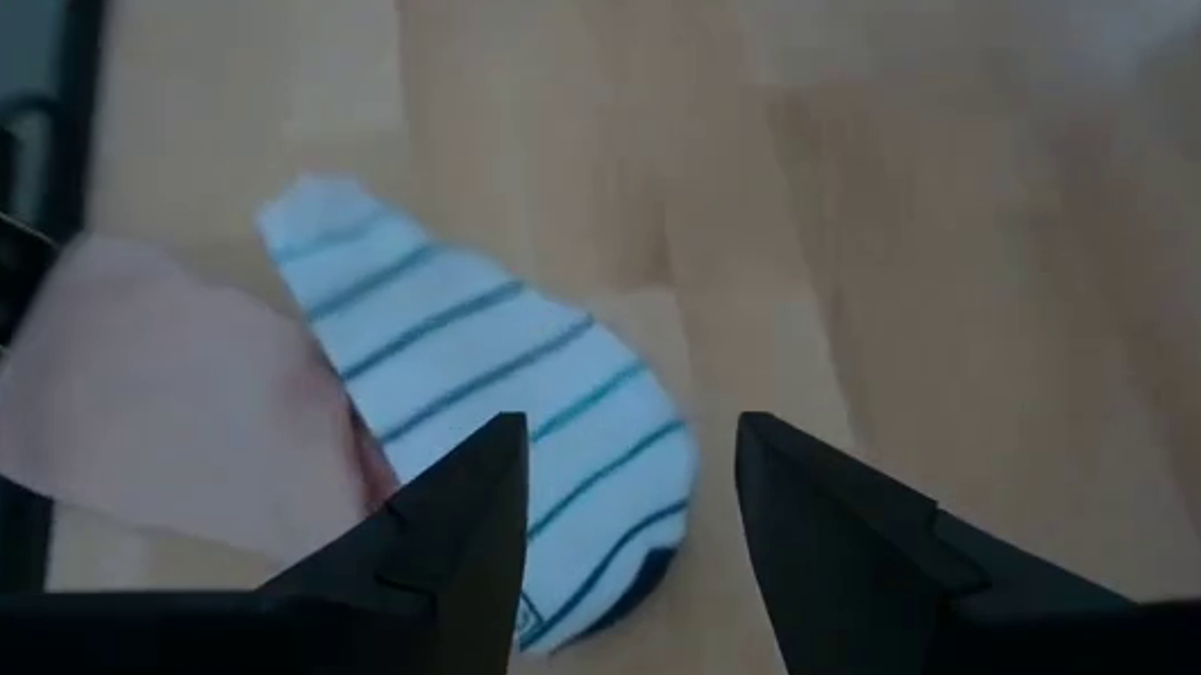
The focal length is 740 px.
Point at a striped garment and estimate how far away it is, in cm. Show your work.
Pixel: (457, 348)
Opposite edges: (347, 178), (645, 591)
Size in the image = sqrt((645 - 347)^2 + (591 - 178)^2) = 509 px
Actual size ≈ 14.0 cm
Depth = focal length * actual size / size in the image = 740 * 14.0 / 509 = 20.4 cm
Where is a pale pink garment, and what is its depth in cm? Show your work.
Pixel: (160, 412)
Opposite edges: (145, 526), (236, 291)
Size in the image = sqrt((236 - 145)^2 + (526 - 291)^2) = 252 px
Actual size ≈ 7.8 cm
Depth = focal length * actual size / size in the image = 740 * 7.8 / 252 = 22.9 cm
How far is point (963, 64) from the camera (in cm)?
25.8
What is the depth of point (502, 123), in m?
0.263
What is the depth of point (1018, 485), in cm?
20.9
